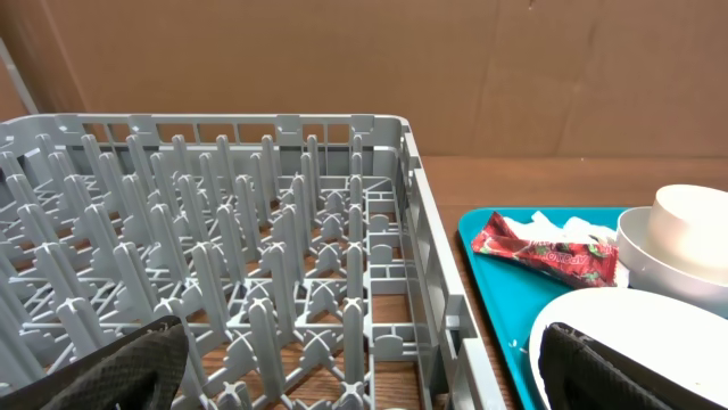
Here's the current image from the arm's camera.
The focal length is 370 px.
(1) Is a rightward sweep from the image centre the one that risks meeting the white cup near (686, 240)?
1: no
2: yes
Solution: 2
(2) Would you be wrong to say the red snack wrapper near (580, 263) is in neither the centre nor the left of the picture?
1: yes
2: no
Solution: 2
